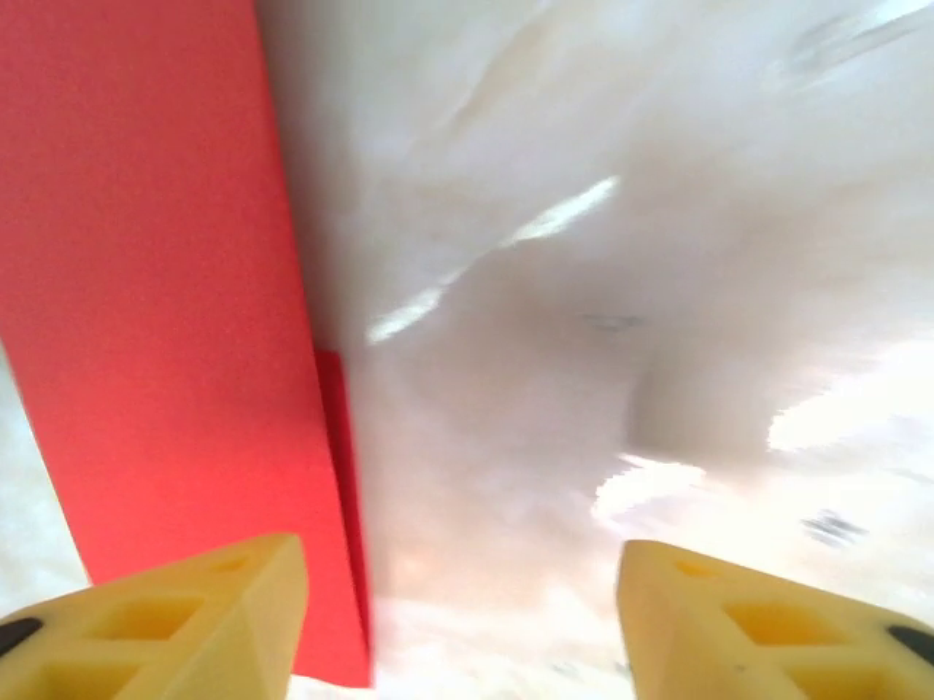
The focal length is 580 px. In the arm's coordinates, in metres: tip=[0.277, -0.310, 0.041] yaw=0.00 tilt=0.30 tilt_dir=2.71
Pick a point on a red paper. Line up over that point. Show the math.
Red paper: pixel (153, 324)
Where the gripper would land: (503, 468)
Offset right in the picture: about -0.072 m
Offset up in the picture: about 0.030 m
Picture right, in the arm's axes = (cos(yaw), sin(yaw)) = (cos(0.00), sin(0.00)) = (1.000, 0.000)
Picture up, in the arm's axes = (-sin(yaw), cos(yaw)) = (0.000, 1.000)
Move = offset right * picture right + offset up * picture up = -0.072 * (1.000, 0.000) + 0.030 * (0.000, 1.000) = (-0.072, 0.030) m
Target = tip + move = (0.277, -0.310) + (-0.072, 0.030) = (0.205, -0.280) m
Length of the move = sqrt((-0.072)^2 + 0.030^2) = 0.078 m
Lined up to begin with (within 0.02 m)? 0.078 >= 0.02, so no
